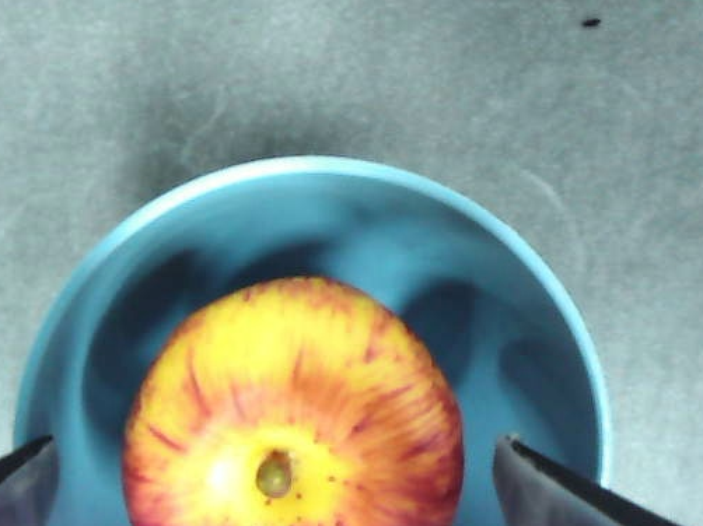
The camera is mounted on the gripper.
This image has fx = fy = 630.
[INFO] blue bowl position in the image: <497, 349>
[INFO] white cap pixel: Can't see any white cap
